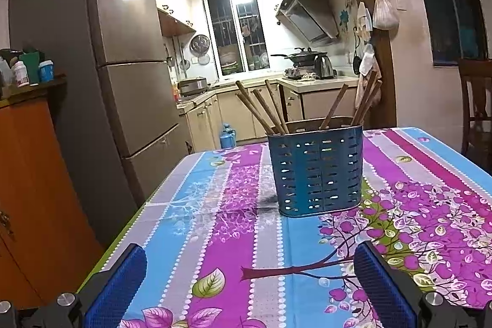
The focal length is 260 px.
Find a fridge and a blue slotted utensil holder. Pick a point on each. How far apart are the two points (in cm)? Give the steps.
Fridge: at (86, 9), depth ≈ 68.3 cm
Blue slotted utensil holder: at (316, 165), depth ≈ 38.4 cm
Offset in the image plane ≈ 90.8 cm
Depth offset = 68.3 − 38.4 = 29.9 cm
Distance = √(offset in the image plane² + depth offset²) = √(90.8² + 29.9²) = 95.6 cm
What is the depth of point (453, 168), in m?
0.45
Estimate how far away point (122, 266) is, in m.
0.08
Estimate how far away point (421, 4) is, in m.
1.18
